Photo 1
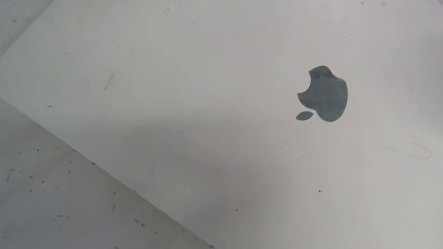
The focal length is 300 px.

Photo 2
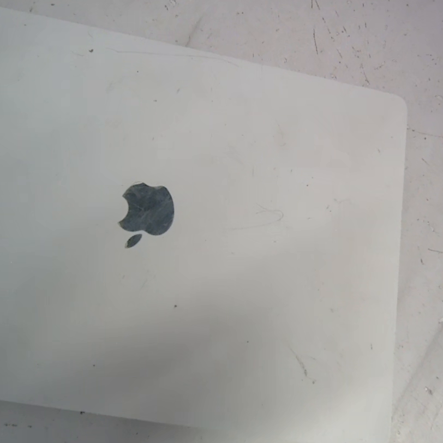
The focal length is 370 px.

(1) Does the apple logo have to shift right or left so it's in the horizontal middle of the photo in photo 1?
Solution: left
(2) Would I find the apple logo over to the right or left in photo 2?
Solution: left
